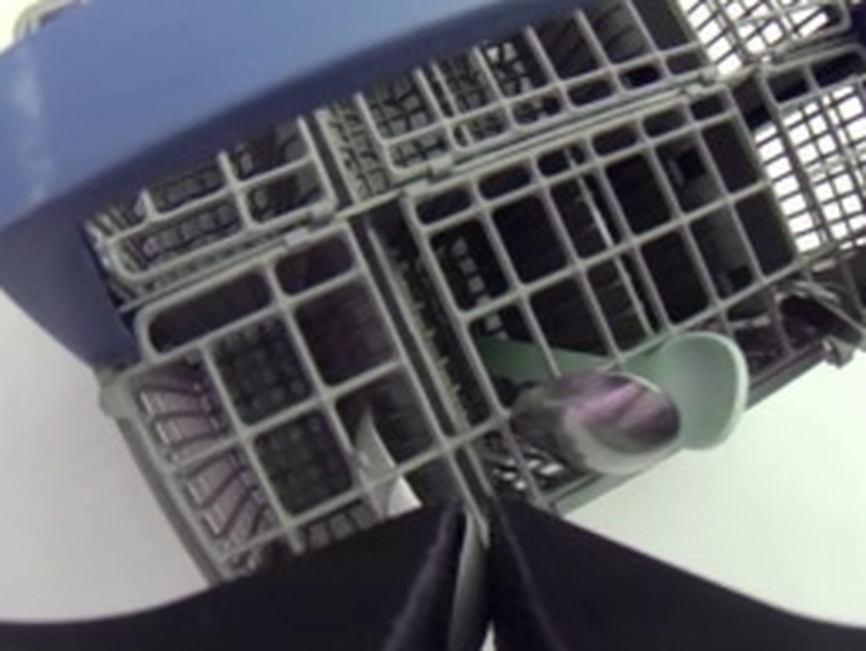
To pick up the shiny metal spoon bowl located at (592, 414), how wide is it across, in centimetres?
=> about 1.8 cm
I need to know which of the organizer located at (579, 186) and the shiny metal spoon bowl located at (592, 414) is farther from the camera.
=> the organizer
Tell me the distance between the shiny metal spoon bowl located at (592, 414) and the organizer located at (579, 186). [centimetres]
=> about 5.5 cm
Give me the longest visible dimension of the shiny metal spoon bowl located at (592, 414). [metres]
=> about 0.032 m
